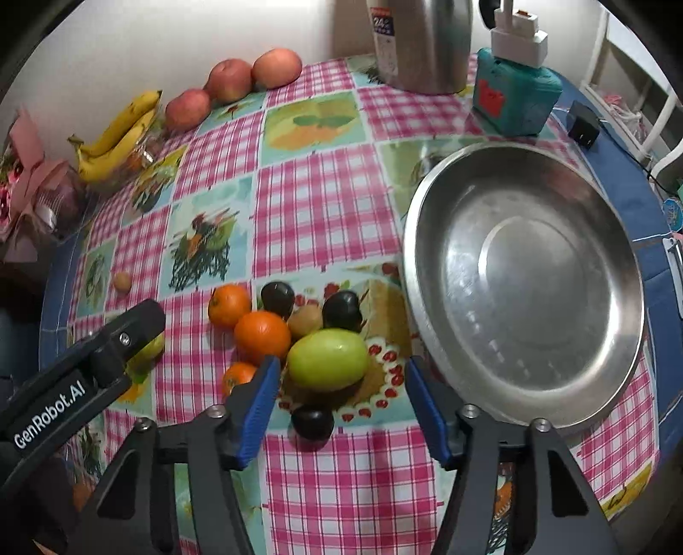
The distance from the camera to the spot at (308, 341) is fifteen centimetres.
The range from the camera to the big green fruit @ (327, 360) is fifteen centimetres.
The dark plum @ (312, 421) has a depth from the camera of fifteen centimetres.
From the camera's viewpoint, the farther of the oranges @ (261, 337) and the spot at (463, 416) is the oranges @ (261, 337).
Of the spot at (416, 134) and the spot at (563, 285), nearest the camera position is the spot at (563, 285).
